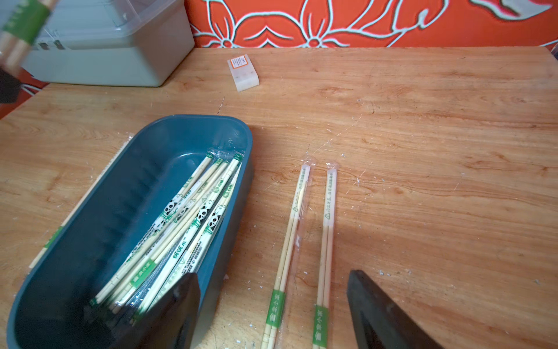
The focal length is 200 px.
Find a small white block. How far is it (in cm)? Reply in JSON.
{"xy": [241, 67], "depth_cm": 41.9}
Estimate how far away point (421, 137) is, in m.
0.281
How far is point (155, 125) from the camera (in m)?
0.271
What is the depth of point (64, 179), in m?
0.324
